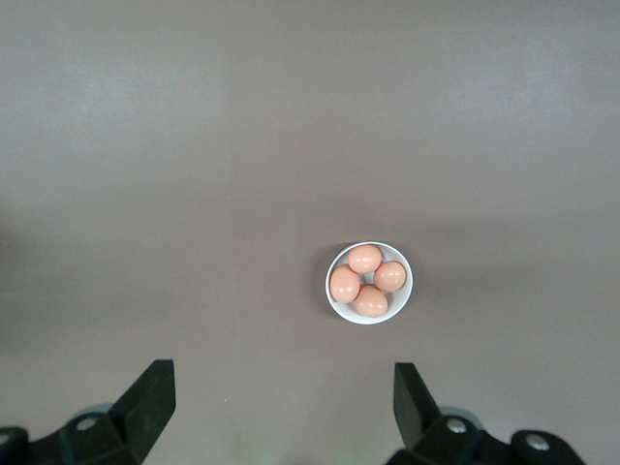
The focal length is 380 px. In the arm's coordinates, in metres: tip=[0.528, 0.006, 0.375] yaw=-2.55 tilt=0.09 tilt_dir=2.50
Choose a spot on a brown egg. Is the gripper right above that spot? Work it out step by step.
Brown egg: pixel (371, 302)
Spot straight below the gripper: (293, 222)
Offset right in the picture ≈ 0.103 m
Offset up in the picture ≈ -0.103 m
Picture right, in the arm's axes = (cos(yaw), sin(yaw)) = (cos(-2.55), sin(-2.55)) = (-0.830, -0.558)
Picture up, in the arm's axes = (-sin(yaw), cos(yaw)) = (0.558, -0.830)
Move = offset right × picture right + offset up × picture up = 0.103 × (-0.830, -0.558) + (-0.103) × (0.558, -0.830) = (-0.143, 0.028) m
Target = tip + move = (0.528, 0.006) + (-0.143, 0.028) = (0.385, 0.034) m
Distance to move = √((-0.143)² + 0.028²) = 0.146 m
Lined up (within 0.02 m)? 0.146 ≥ 0.02, so no
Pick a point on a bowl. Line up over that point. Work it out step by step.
Bowl: pixel (397, 299)
Spot straight below the gripper: (293, 222)
Offset right in the picture ≈ 0.142 m
Offset up in the picture ≈ -0.105 m
Picture right, in the arm's axes = (cos(yaw), sin(yaw)) = (cos(-2.55), sin(-2.55)) = (-0.830, -0.558)
Picture up, in the arm's axes = (-sin(yaw), cos(yaw)) = (0.558, -0.830)
Move = offset right × picture right + offset up × picture up = 0.142 × (-0.830, -0.558) + (-0.105) × (0.558, -0.830) = (-0.176, 0.008) m
Target = tip + move = (0.528, 0.006) + (-0.176, 0.008) = (0.352, 0.014) m
Distance to move = √((-0.176)² + 0.008²) = 0.176 m
Lined up before the move (within 0.02 m)? 0.176 ≥ 0.02, so no
